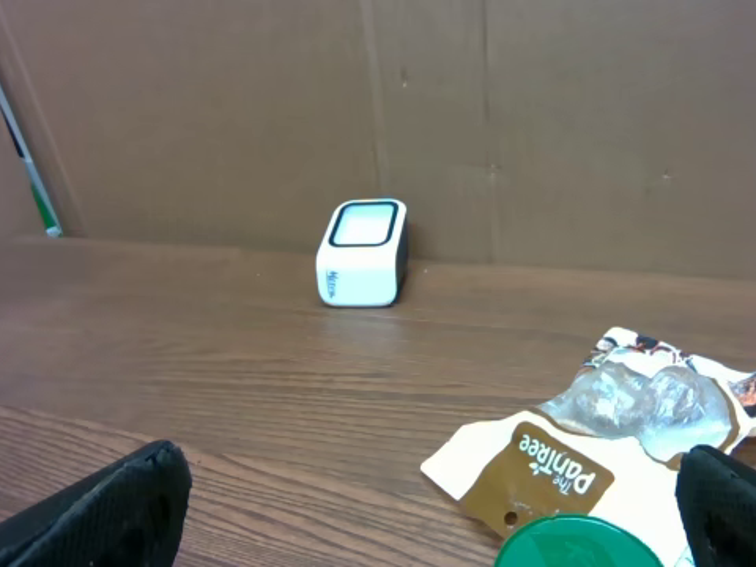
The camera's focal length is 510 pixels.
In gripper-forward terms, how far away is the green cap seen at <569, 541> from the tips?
0.062m
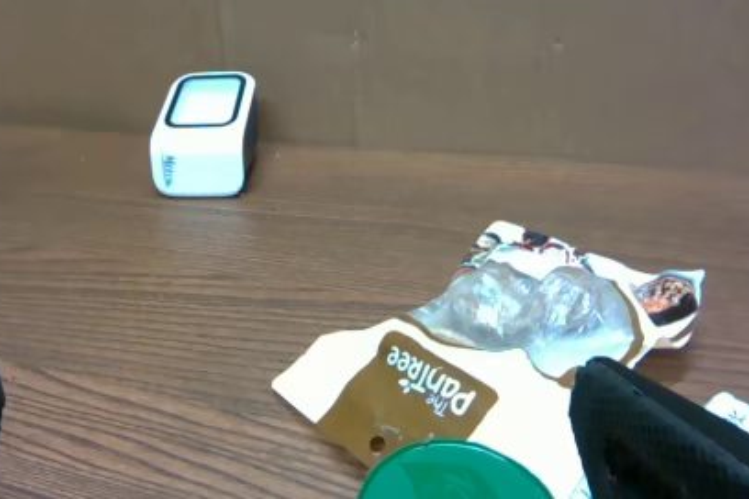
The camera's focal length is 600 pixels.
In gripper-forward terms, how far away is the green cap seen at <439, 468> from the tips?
0.062m
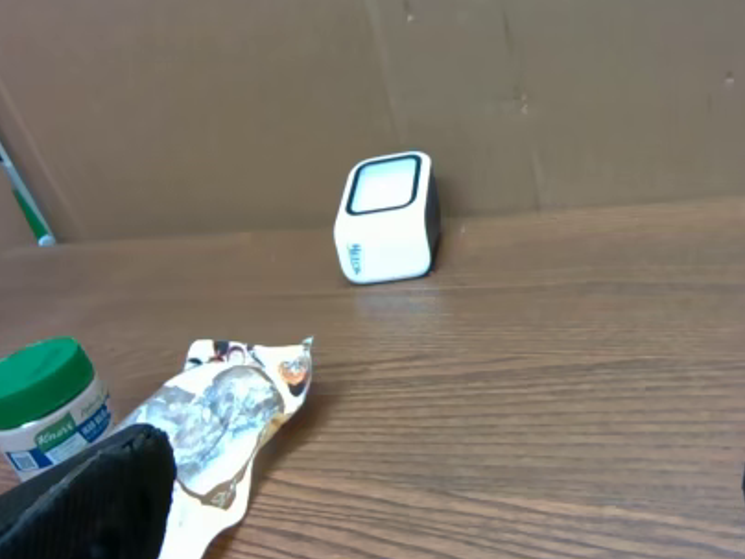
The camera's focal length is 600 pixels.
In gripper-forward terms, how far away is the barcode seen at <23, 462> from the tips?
0.210m
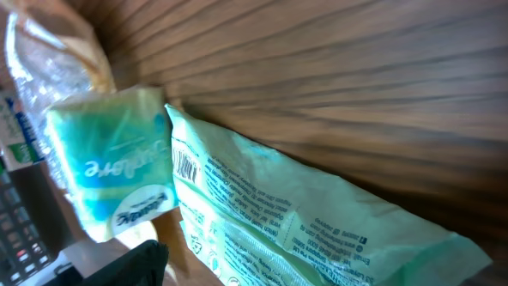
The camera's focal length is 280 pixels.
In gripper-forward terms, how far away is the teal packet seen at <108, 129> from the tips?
0.048m
